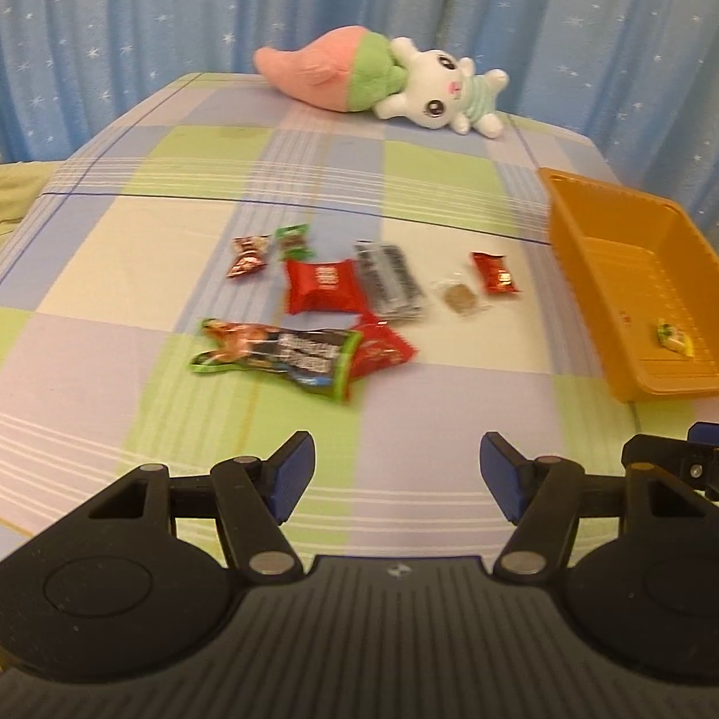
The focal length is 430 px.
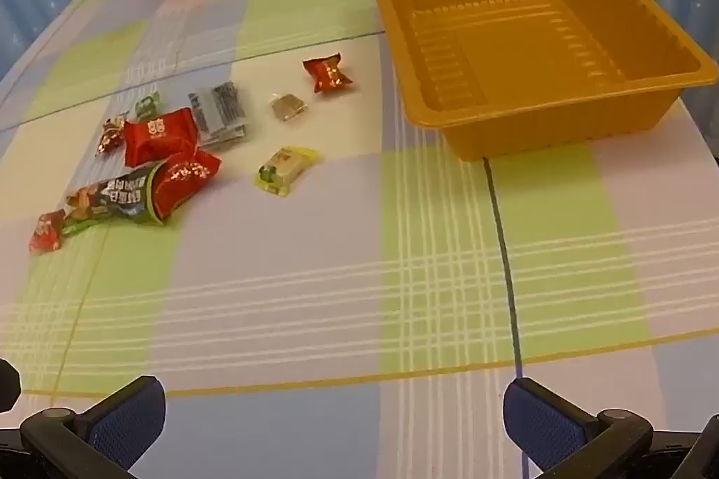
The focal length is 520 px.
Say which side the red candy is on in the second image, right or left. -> left
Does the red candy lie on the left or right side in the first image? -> right
